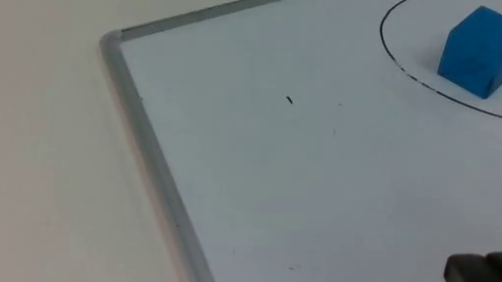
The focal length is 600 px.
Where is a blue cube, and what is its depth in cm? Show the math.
Pixel: (484, 51)
Endpoints: (463, 88), (500, 14)
Apparent span = √((500 - 463)² + (88 - 14)²) = 83 px
Physical span ≈ 6.9 cm
Distance from the camera = focal length × physical span / apparent span = 600 × 6.9 / 83 = 49.9 cm
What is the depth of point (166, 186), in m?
0.466
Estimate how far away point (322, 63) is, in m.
0.560
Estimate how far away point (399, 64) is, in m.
0.559
